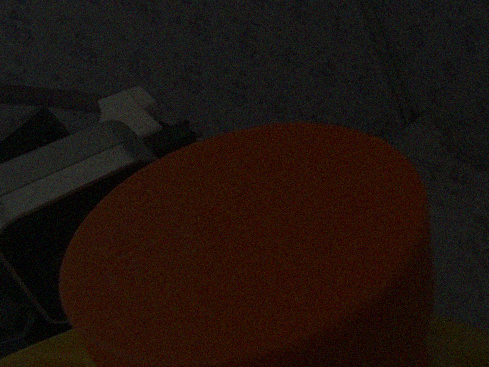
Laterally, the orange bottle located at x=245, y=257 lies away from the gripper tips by 0.4 cm to the left.
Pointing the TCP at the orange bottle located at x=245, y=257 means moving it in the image up.
